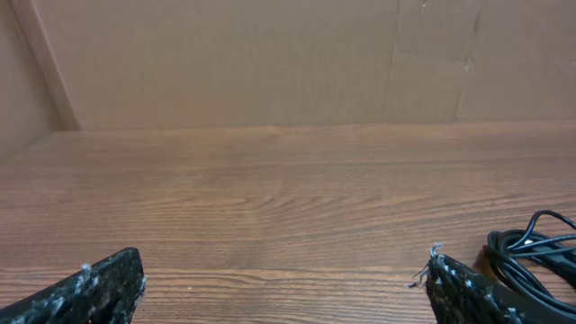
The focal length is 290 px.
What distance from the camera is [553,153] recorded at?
0.474 m

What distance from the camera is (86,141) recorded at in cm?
61.0

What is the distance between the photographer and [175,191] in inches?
17.11

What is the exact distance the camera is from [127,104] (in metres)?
0.628

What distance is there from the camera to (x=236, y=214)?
1.253 ft

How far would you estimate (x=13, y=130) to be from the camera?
580mm

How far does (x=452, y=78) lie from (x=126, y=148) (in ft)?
2.155

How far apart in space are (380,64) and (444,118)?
0.605 ft

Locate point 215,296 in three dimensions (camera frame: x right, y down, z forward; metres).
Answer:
(-0.070, 0.128, 0.279)

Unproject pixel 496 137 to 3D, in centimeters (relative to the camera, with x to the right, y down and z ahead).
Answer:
(38.2, -4.7, 53.4)

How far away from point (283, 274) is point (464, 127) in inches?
19.14

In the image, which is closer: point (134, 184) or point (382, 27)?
point (134, 184)

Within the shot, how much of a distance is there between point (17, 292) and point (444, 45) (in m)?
0.709

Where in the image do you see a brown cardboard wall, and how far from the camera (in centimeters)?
(270, 63), 57.1 centimeters

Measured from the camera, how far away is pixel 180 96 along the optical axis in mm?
613

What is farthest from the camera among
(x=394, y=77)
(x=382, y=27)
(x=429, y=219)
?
(x=394, y=77)

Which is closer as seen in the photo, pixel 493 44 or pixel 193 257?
pixel 193 257

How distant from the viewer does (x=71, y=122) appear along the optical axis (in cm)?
65.6
